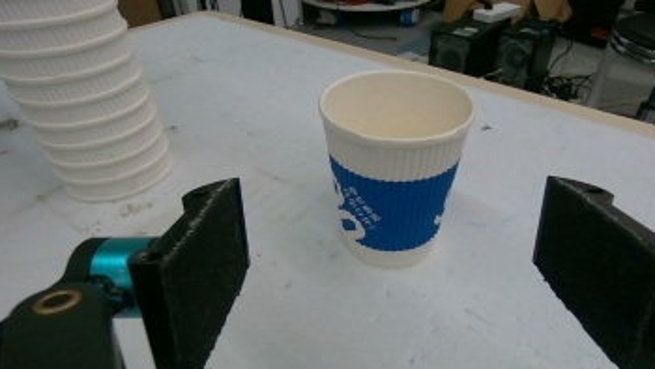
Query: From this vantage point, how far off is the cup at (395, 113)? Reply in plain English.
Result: From where the picture was taken, the cup at (395, 113) is about 0.242 meters away.
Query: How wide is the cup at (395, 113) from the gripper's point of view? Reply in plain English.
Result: A gripper closing on the cup at (395, 113) needs an opening of about 0.063 meters.
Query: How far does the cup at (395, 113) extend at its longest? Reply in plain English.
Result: The object referred to as the cup at (395, 113) is roughly 0.112 meters long.
